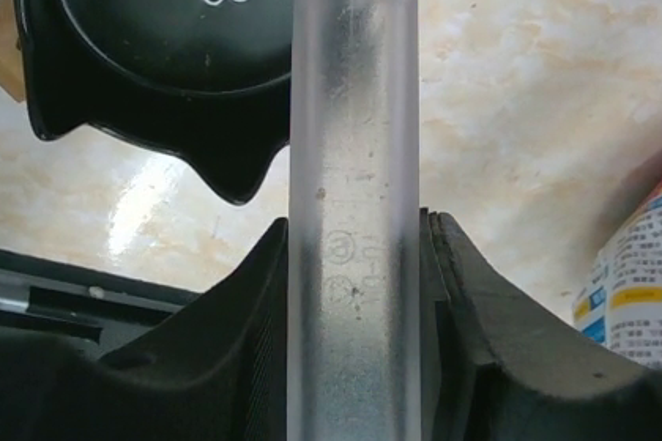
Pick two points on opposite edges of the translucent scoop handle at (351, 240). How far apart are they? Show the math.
True size ~ 2.3 cm
Edge pixels: (290, 240), (416, 240)
Apparent size = 416 - 290 = 126 px
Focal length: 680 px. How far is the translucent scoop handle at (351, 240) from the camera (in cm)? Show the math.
Distance from the camera = focal length * true size / apparent size = 680 * 2.3 / 126 = 12.4 cm
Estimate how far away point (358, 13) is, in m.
0.126
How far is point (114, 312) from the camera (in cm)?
42.0
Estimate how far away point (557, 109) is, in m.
0.380
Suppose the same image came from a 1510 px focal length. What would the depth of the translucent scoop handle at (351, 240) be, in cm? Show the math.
Distance from the camera = focal length * true size / apparent size = 1510 * 2.3 / 126 = 27.6 cm
